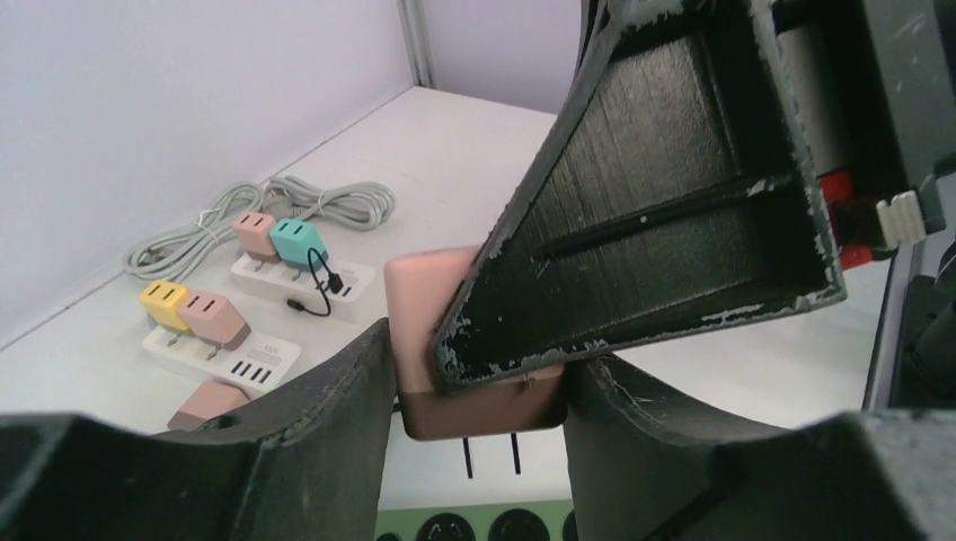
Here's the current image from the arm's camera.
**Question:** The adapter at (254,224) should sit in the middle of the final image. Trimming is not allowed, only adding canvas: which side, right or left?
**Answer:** left

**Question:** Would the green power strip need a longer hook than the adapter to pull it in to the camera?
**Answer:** no

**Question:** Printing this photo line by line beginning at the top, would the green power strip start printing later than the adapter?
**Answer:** yes

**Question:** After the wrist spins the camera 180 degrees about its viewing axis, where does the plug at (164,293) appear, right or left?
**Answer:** right

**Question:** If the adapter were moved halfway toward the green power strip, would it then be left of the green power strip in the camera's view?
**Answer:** yes

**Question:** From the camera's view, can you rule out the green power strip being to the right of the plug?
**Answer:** no

